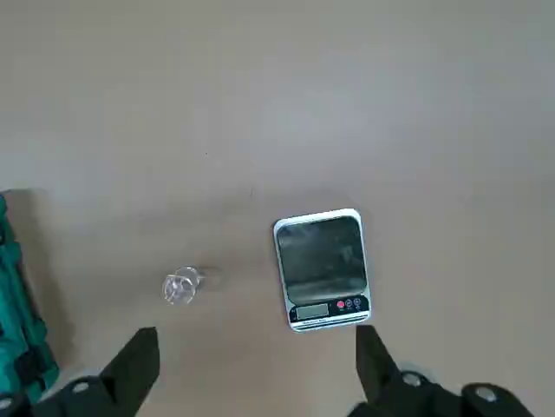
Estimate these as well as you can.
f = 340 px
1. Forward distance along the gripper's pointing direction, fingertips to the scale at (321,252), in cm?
39.3
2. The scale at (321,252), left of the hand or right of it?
right
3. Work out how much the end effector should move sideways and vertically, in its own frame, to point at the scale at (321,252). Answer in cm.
right by 7.7; down by 6.1
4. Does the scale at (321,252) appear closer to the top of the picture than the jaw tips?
yes
